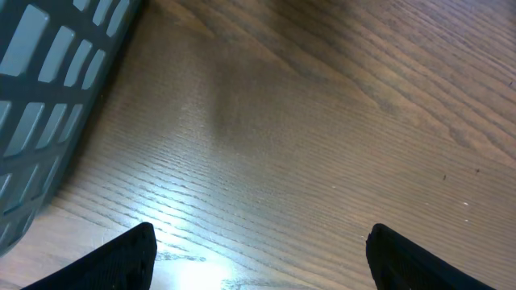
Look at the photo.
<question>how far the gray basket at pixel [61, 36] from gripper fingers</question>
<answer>12.0 cm.</answer>
